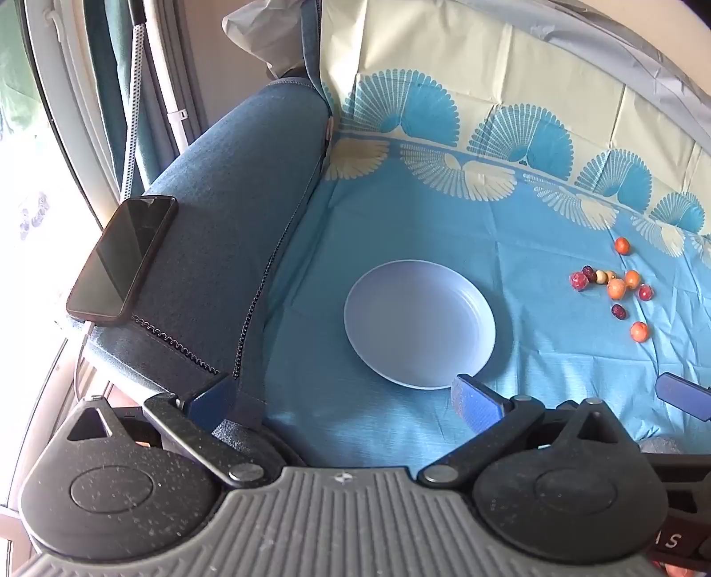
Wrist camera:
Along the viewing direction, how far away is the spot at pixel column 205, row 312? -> approx. 29.6 centimetres
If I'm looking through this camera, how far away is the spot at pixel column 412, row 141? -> approx. 65.4 centimetres
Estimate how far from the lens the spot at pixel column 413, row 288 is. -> approx. 44.8 centimetres
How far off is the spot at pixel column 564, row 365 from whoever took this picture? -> approx. 37.9 centimetres
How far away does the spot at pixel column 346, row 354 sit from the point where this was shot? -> approx. 38.5 centimetres
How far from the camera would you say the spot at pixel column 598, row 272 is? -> approx. 46.6 centimetres
